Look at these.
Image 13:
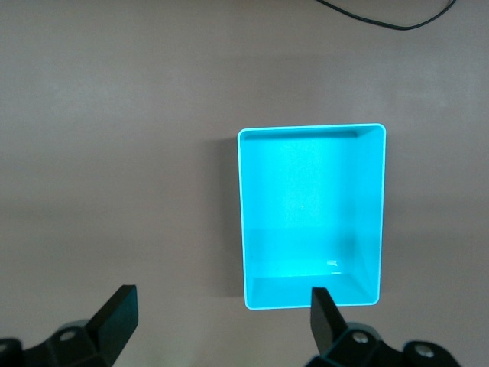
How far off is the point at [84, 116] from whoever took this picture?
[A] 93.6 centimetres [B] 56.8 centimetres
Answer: [B] 56.8 centimetres
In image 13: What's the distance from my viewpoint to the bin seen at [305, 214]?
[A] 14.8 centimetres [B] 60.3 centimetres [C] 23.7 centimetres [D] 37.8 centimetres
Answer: [B] 60.3 centimetres
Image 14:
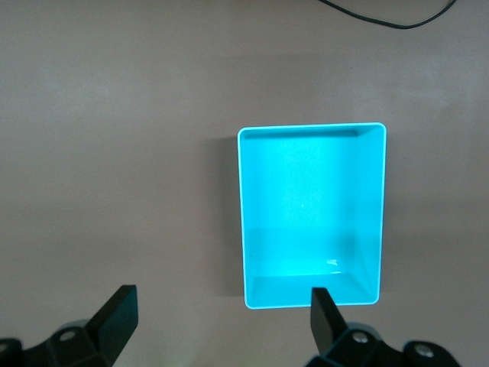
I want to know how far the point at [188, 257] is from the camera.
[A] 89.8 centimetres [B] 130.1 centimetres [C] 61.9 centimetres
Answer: [C] 61.9 centimetres
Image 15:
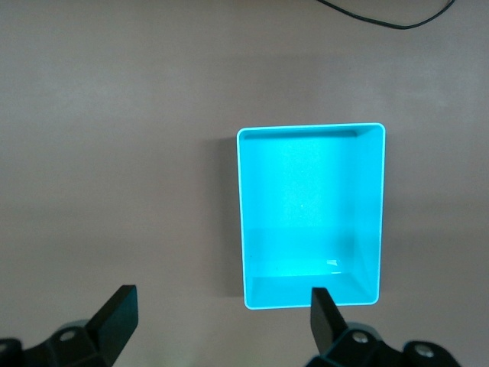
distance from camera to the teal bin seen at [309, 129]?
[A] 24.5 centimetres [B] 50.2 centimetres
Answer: [B] 50.2 centimetres
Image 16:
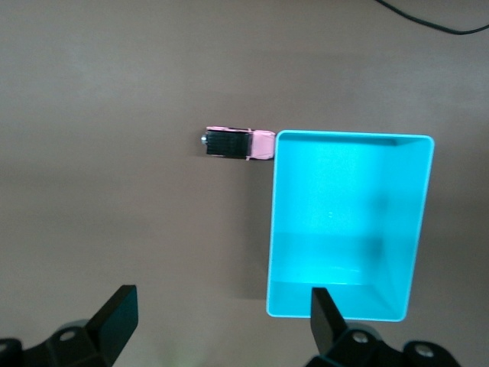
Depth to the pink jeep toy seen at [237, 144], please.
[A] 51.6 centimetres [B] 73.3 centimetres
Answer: [A] 51.6 centimetres
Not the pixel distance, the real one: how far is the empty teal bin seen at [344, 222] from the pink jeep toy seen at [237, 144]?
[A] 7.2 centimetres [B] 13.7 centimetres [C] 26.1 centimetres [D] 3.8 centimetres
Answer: [C] 26.1 centimetres
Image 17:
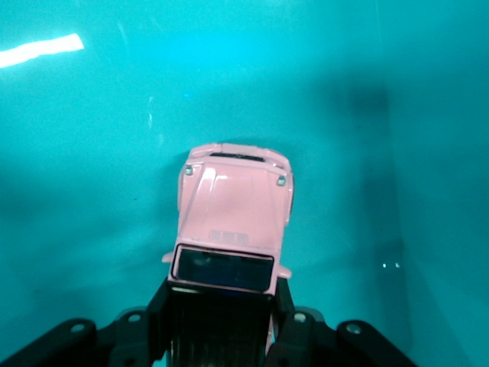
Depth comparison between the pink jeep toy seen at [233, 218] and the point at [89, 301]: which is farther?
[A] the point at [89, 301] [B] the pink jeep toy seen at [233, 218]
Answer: [A] the point at [89, 301]
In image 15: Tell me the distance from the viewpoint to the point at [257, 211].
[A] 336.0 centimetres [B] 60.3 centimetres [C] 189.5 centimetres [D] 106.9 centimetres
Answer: [B] 60.3 centimetres
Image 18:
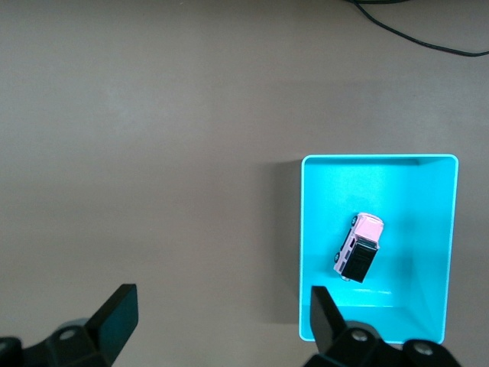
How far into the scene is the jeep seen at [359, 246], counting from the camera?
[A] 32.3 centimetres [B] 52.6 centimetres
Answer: [B] 52.6 centimetres
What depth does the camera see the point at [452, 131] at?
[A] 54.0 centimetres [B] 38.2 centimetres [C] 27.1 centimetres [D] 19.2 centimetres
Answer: [A] 54.0 centimetres
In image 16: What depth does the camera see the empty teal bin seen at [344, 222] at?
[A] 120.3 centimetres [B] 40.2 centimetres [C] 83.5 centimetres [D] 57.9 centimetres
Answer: [D] 57.9 centimetres
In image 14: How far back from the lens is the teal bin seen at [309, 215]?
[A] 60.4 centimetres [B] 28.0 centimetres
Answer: [A] 60.4 centimetres
